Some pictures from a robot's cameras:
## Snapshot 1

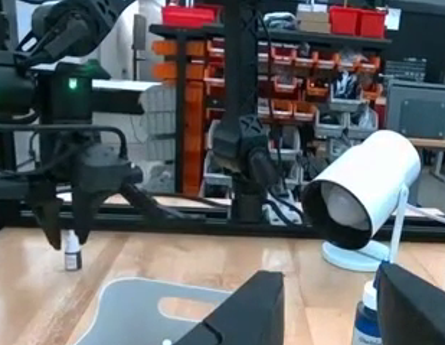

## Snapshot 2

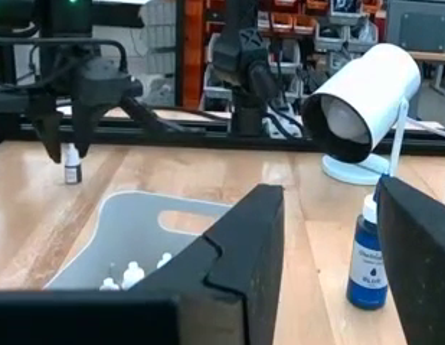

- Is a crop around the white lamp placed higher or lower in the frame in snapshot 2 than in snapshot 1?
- Higher.
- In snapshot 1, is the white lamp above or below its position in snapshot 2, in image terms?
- Below.
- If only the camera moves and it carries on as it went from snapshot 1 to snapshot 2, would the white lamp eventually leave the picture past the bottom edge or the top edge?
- The top edge.
